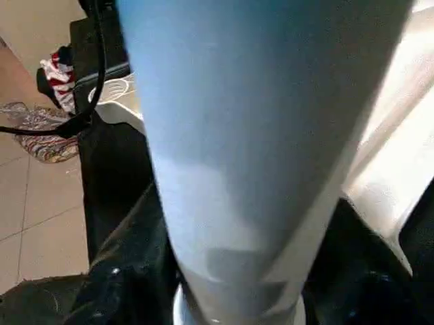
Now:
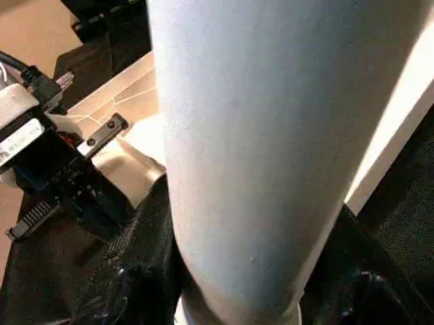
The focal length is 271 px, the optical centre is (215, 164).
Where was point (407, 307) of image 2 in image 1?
on the gripper
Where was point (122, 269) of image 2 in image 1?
on the gripper
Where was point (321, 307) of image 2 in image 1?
on the gripper
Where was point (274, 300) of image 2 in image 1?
on the gripper
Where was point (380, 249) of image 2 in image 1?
on the gripper
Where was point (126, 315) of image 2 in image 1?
on the gripper
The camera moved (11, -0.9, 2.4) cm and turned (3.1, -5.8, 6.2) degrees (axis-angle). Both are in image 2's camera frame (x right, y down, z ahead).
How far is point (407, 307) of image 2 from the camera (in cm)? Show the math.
In image 1: it moves with the camera, so can't triangulate
Estimated depth ≈ 5.5 cm
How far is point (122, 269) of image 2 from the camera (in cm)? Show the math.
In image 1: it moves with the camera, so can't triangulate
Estimated depth ≈ 5.8 cm
